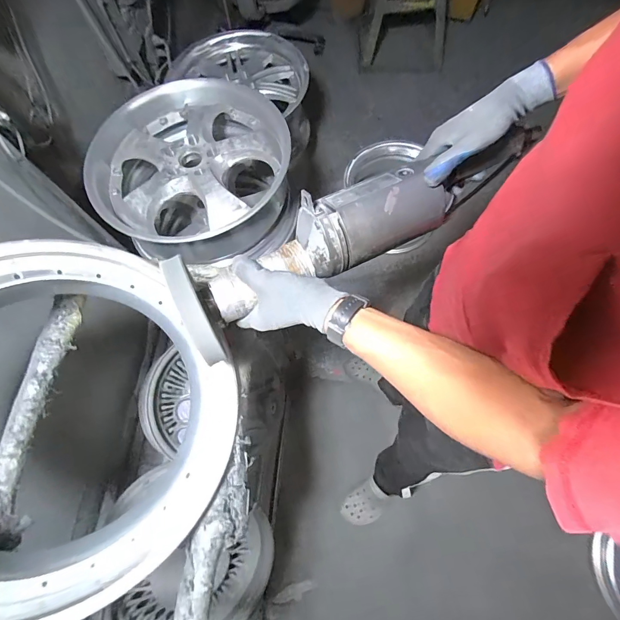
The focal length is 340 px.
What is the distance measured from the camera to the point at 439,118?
1.857 meters

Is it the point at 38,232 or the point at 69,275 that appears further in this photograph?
the point at 38,232

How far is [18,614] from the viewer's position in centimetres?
35.7

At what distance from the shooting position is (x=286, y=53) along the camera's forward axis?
3.717 feet

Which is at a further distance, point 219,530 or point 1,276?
point 219,530

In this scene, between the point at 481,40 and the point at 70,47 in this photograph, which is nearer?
the point at 70,47

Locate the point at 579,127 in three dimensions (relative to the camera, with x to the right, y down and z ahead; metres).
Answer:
(0.164, -0.113, 0.212)

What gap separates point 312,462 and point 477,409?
0.945 meters

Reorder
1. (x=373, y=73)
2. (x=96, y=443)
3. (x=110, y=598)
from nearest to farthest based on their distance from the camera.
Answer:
(x=110, y=598), (x=96, y=443), (x=373, y=73)

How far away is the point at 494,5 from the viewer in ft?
4.999

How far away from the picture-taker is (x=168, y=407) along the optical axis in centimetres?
90.4

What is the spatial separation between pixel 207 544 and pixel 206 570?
2.9 centimetres

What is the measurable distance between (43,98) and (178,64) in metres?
0.531

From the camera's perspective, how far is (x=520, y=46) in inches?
67.26

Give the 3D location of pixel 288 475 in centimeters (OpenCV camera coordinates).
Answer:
(-7.2, 51.7, 111.5)

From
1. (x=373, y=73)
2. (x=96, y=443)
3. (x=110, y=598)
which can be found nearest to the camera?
(x=110, y=598)

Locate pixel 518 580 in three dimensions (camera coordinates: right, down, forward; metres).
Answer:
(0.603, 0.781, 1.064)

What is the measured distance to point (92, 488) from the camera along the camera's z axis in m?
1.007

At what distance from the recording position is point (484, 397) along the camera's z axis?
0.998 ft

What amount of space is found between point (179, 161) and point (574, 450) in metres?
0.901

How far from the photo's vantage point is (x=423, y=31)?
1.527 m

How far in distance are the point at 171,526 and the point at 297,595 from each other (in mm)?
817

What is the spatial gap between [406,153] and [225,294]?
114.9 centimetres
